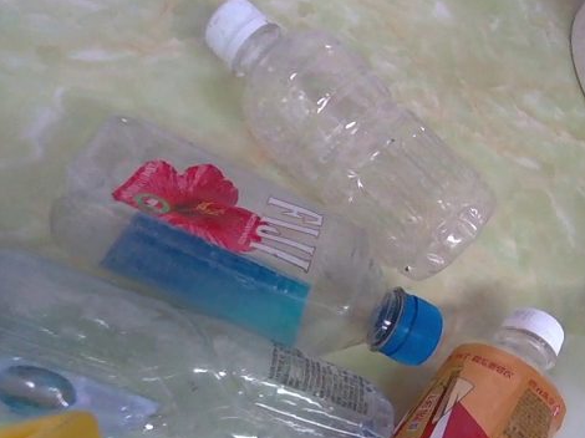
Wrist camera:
> Should a rope on the blue-labelled bottle at (153, 209) be pulled rightwards to centre it in the frame?
A: no B: yes
B
> Suppose a straight sweep across the picture passes the white-capped bottle at (327, 120) and then the blue-labelled bottle at (153, 209). Does it end on the left or right side?
A: right B: left
B
